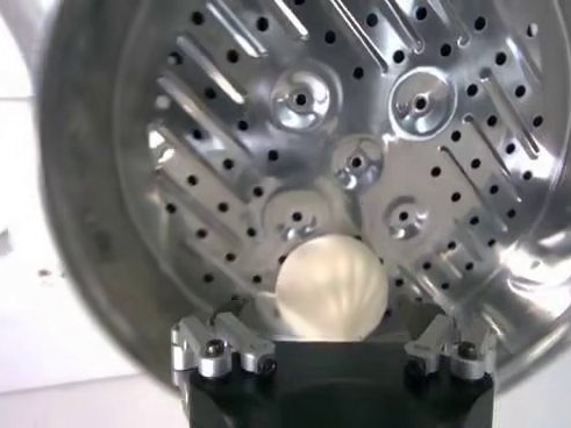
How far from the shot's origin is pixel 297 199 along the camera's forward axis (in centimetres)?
24.8

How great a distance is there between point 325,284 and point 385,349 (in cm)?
8.4

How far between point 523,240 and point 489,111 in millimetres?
96

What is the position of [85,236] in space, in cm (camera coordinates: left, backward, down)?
(9.0, -17.8, 1.0)

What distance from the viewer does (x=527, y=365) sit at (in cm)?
21.4

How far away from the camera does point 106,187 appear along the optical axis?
20.8 cm

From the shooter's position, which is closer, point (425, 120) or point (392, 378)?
point (392, 378)

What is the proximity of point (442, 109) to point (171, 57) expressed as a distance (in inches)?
6.27

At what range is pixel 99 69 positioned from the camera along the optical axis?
179 millimetres

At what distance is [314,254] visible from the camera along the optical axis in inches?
9.59

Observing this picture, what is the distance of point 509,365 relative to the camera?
21.4cm

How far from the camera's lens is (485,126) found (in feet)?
0.757

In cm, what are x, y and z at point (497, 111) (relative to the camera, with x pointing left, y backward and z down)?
(-13.1, -22.7, -6.4)

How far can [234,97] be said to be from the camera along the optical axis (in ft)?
0.719

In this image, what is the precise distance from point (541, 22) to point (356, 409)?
22.9 cm

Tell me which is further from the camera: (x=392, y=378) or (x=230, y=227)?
(x=230, y=227)

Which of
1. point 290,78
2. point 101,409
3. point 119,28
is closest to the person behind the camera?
point 119,28

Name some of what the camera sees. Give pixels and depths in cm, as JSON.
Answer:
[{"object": "baozi", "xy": [330, 287], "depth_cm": 23.6}, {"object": "steamer floor", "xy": [399, 151], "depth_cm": 23.7}]
